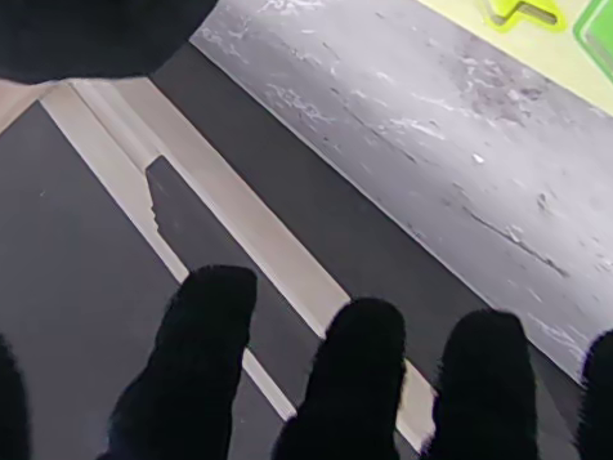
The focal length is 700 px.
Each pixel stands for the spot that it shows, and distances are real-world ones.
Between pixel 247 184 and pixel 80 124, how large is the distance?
191 mm

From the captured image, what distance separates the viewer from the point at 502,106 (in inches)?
11.46

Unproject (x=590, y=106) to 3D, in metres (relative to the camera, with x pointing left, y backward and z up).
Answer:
(-0.092, -0.246, 0.041)

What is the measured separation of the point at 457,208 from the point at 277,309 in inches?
7.86

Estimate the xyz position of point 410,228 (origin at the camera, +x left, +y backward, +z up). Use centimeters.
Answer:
(-7.7, -55.4, 0.2)

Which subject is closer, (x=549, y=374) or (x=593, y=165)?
(x=593, y=165)

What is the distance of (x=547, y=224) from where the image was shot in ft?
1.14

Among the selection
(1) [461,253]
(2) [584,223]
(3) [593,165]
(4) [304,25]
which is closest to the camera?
(3) [593,165]

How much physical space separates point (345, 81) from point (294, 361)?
24.0 cm

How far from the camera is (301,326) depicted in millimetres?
568

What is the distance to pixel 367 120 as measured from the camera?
0.44 m

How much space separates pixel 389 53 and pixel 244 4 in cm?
15.4

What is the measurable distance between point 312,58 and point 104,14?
0.22 meters

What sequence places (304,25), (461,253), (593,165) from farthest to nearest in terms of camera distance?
(461,253), (304,25), (593,165)

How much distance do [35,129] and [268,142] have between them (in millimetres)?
245

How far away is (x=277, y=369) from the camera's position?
1.840 feet

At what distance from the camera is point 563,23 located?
216mm

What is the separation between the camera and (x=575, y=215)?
1.044ft

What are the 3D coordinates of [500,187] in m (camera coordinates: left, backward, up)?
(-0.092, -0.357, 0.021)

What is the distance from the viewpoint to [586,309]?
1.284 ft

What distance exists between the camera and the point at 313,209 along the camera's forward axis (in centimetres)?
59.7

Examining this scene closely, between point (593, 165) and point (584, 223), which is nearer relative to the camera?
point (593, 165)
